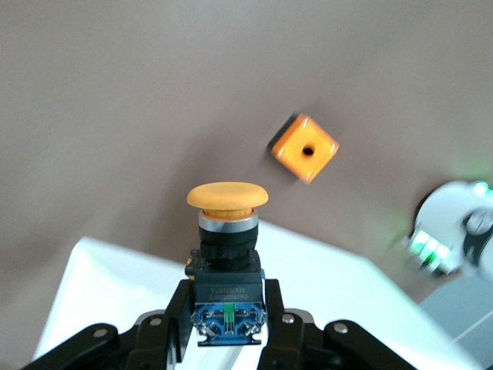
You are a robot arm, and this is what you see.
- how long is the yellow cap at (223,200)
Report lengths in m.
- 0.039m.
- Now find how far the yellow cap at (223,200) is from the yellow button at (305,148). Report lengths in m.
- 0.360m.
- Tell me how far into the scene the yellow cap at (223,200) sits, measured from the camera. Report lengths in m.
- 0.141m.
